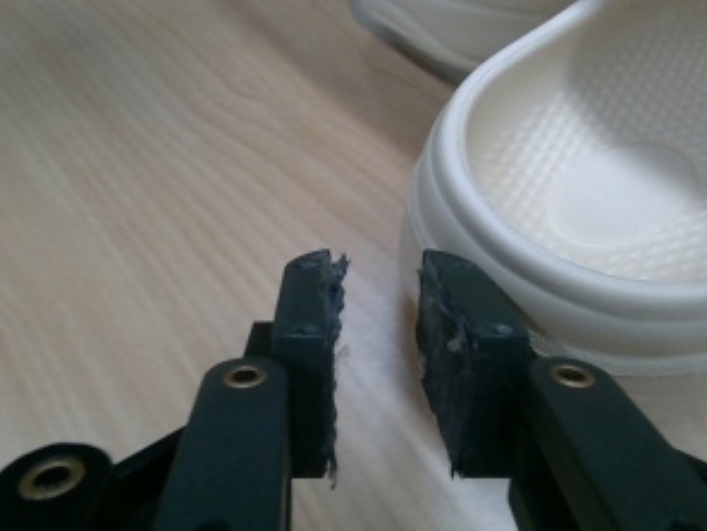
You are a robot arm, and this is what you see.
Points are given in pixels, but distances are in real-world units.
[INFO] distance between pixel (299, 44) and pixel (204, 197): 88 mm
[INFO] distance between pixel (273, 359) and pixel (96, 237): 128 mm
[INFO] distance between pixel (3, 436) and pixel (168, 348): 51 mm
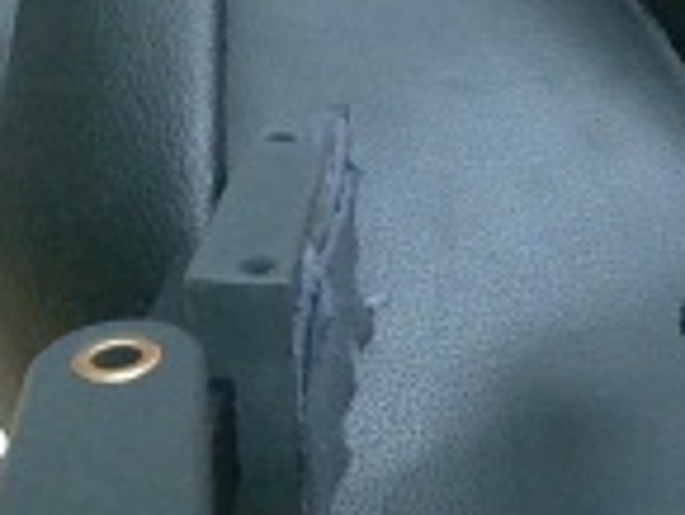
[INFO] distance between pixel (677, 474) and pixel (555, 16): 75 mm
[INFO] distance between pixel (588, 351) and pixel (455, 7): 60 mm
[INFO] distance between pixel (262, 314) and pixel (40, 455): 17 mm
